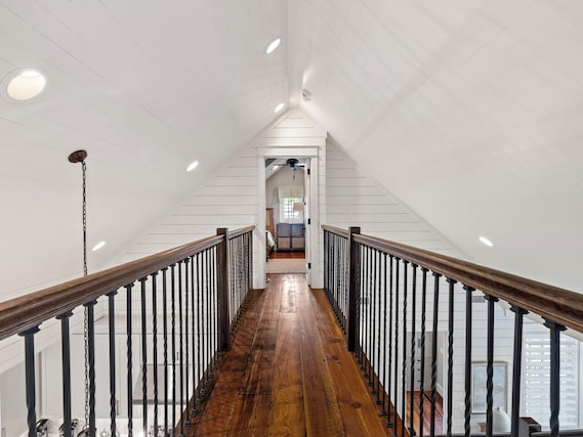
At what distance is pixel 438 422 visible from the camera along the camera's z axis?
20.4 feet

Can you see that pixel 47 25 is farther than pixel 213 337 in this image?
No

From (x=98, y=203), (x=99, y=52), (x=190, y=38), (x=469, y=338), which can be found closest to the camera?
(x=469, y=338)

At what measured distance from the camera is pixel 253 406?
202 cm

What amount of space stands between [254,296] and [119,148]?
278 cm

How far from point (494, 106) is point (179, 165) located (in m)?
2.94

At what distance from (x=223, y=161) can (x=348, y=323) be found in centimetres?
308

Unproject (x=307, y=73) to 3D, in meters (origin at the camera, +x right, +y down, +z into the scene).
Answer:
(0.18, -1.57, 3.79)

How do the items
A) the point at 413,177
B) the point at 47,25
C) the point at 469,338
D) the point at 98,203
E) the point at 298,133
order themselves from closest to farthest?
the point at 469,338
the point at 47,25
the point at 98,203
the point at 413,177
the point at 298,133

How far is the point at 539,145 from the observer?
6.75 ft

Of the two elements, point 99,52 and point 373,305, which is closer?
point 99,52

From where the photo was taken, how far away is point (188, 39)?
198 centimetres

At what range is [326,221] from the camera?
5.31 meters

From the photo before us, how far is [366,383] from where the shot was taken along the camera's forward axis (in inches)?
88.4

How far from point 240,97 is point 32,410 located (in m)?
2.97

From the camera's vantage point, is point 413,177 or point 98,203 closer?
point 98,203

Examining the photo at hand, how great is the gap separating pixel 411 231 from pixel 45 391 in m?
5.80

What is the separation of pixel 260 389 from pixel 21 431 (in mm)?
5260

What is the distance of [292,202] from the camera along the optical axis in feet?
38.3

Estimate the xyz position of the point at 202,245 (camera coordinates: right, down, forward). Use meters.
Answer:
(-0.51, 0.15, 2.03)

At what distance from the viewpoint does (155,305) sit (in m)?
1.41

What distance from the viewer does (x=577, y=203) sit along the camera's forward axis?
2.32 m

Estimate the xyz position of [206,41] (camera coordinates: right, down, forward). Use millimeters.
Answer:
(-513, -1067, 2119)
